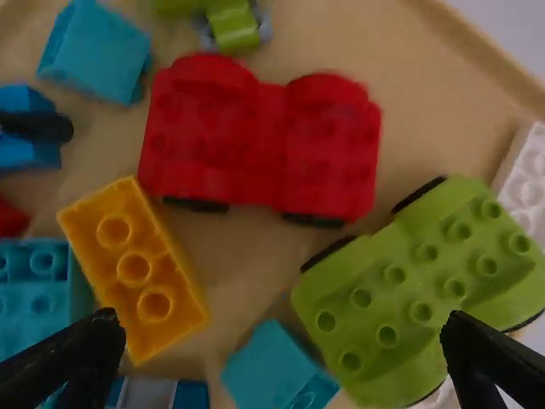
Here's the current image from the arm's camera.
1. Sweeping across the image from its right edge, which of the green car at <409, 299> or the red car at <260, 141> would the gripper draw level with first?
The green car.
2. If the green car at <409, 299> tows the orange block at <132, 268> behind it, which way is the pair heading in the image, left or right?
Right.
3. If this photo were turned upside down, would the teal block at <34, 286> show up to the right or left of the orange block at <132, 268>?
Right.
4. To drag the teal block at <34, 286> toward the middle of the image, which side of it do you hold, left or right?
Right.
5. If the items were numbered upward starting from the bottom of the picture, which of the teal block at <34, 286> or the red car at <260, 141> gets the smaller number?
The teal block.
